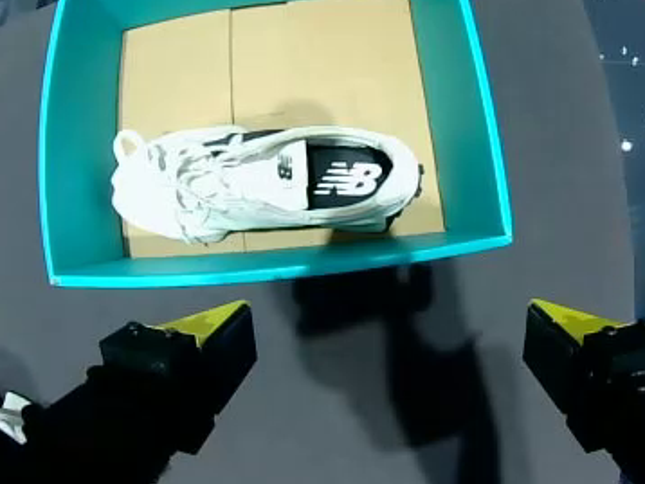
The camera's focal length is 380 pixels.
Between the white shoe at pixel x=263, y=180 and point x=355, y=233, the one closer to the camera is the white shoe at pixel x=263, y=180.
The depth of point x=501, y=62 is 0.385 meters.
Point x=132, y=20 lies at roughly 0.359 meters from the camera.
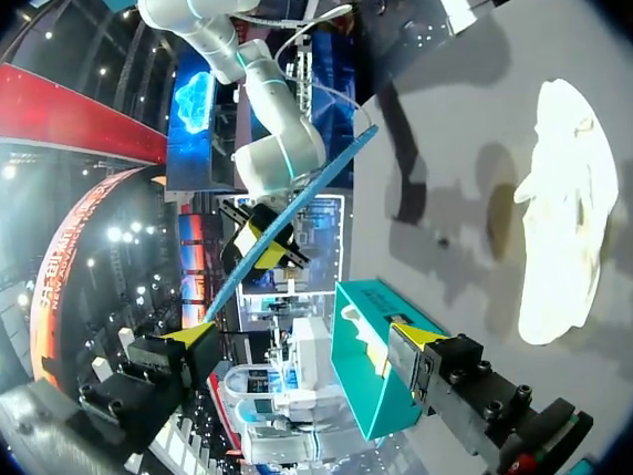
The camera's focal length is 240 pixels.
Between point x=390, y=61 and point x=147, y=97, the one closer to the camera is point x=390, y=61.
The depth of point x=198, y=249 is 5.492 meters.
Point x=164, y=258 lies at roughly 5.152 meters from the camera.
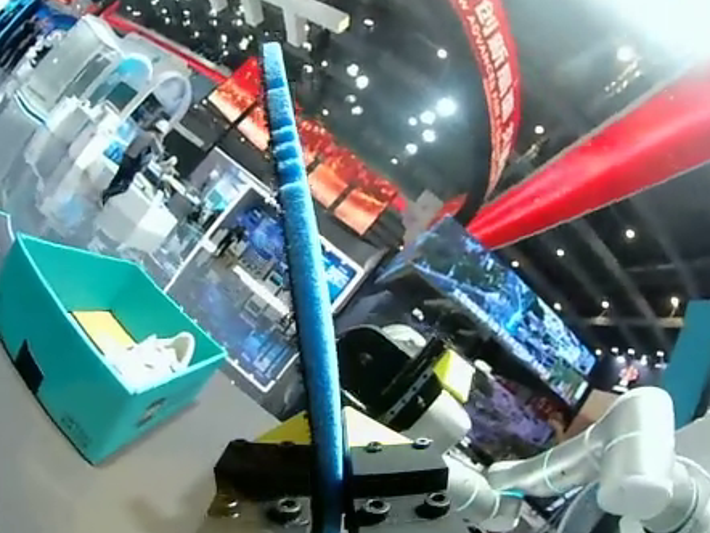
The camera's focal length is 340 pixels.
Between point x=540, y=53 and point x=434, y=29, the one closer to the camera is point x=540, y=53.
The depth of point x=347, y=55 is 4.996 meters.
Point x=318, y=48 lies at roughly 5.217 meters from the camera.
